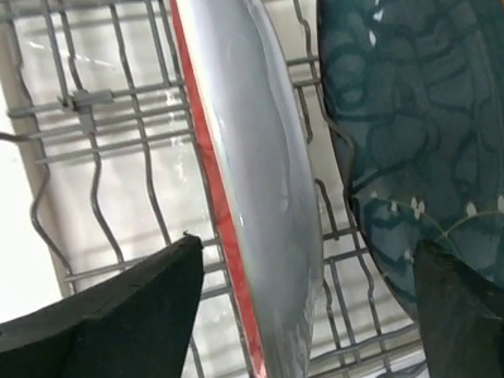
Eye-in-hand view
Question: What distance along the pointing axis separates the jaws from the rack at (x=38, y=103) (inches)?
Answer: 5.6 in

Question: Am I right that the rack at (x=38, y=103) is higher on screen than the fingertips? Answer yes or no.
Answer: Yes

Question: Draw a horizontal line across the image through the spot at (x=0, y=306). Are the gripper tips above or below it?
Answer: Above

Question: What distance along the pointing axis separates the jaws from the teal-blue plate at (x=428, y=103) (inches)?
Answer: 3.4 in

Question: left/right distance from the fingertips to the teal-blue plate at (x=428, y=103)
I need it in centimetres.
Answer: 5.1 cm right

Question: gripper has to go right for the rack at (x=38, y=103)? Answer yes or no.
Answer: No

